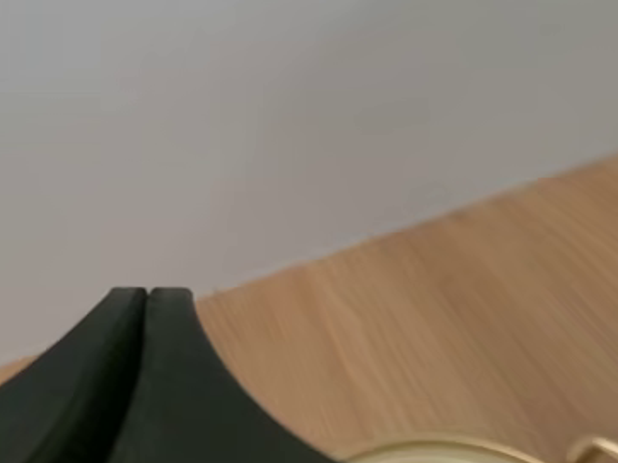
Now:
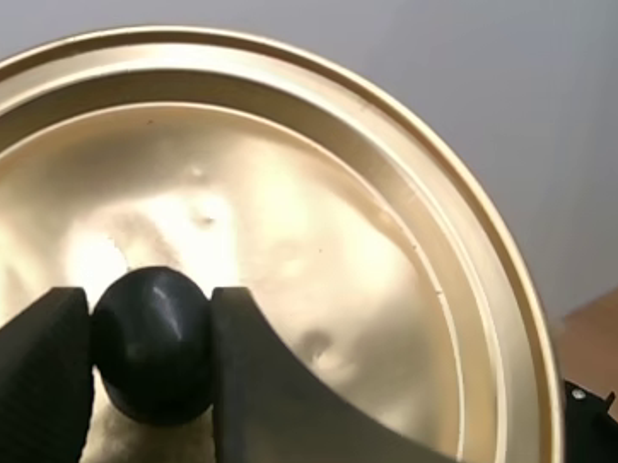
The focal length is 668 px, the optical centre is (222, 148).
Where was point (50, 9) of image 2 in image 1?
out of view
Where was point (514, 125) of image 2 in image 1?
out of view
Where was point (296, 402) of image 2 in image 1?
on the gripper
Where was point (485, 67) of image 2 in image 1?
out of view
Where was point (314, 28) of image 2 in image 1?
out of view
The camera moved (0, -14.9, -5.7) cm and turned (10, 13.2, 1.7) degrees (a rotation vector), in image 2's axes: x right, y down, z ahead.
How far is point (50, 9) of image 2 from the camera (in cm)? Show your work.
Same point in image 1: out of view, so can't triangulate
Depth ≈ 43.5 cm
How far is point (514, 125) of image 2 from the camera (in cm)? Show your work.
Same point in image 1: out of view, so can't triangulate
Depth ≈ 63.3 cm
